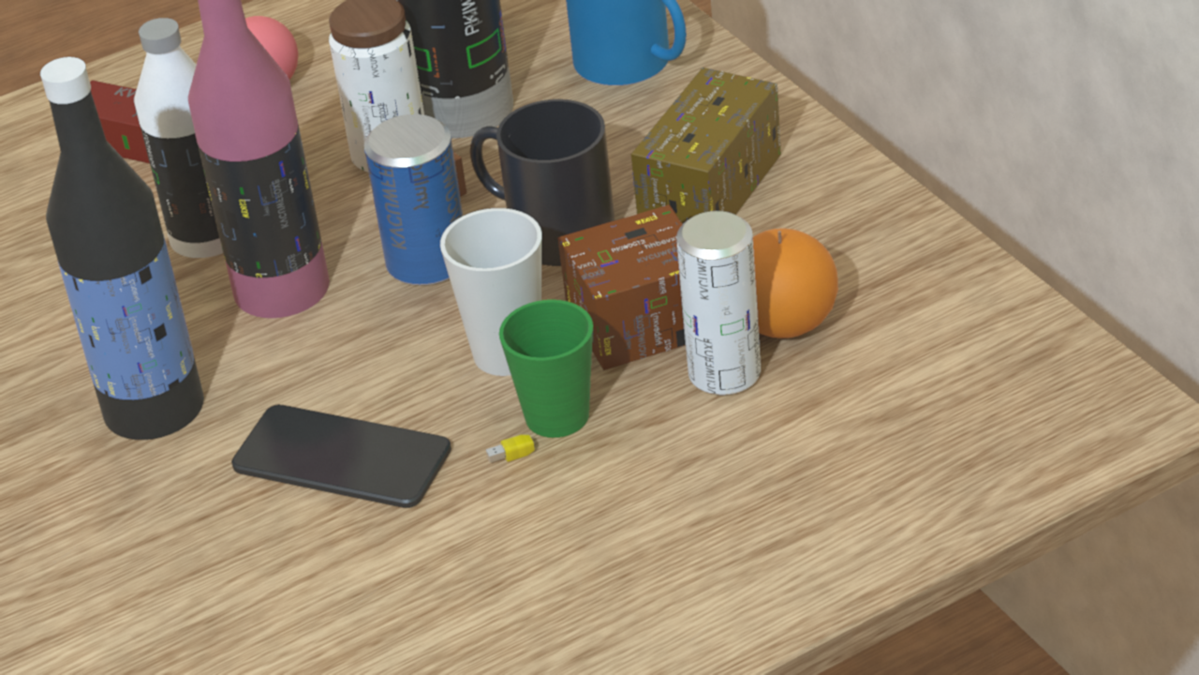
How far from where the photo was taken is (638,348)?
6.092ft

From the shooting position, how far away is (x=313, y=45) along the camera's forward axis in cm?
223.3

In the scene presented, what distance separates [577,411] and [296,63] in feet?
1.738

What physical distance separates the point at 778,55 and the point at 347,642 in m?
1.042

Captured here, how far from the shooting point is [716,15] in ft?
8.568

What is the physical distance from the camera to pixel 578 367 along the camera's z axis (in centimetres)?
176.5

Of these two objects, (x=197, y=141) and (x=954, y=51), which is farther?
(x=954, y=51)

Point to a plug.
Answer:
(511, 449)

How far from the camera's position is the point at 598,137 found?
1.915 m

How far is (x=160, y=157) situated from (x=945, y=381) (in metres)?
0.629

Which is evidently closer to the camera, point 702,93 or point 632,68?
point 702,93

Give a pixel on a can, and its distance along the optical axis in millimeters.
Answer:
[719,302], 1765 millimeters

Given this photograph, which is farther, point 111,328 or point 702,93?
point 702,93

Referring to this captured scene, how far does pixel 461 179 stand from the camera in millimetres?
2030

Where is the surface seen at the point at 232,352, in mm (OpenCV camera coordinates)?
(-279, 11, 1914)

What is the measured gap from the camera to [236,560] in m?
1.739

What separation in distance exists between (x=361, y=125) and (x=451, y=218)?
0.522 ft

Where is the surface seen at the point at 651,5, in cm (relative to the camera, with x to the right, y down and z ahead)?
(4.4, -27.9, 210.7)

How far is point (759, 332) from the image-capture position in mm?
1852
